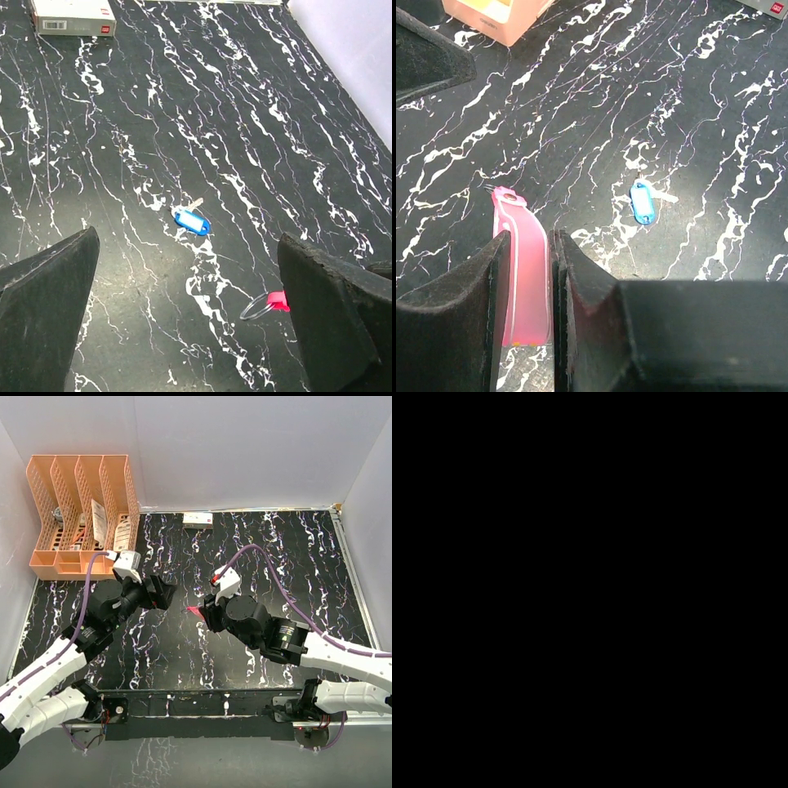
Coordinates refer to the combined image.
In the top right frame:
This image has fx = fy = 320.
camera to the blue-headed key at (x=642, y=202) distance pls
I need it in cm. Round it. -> 36 cm
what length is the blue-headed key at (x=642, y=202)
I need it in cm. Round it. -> 6 cm
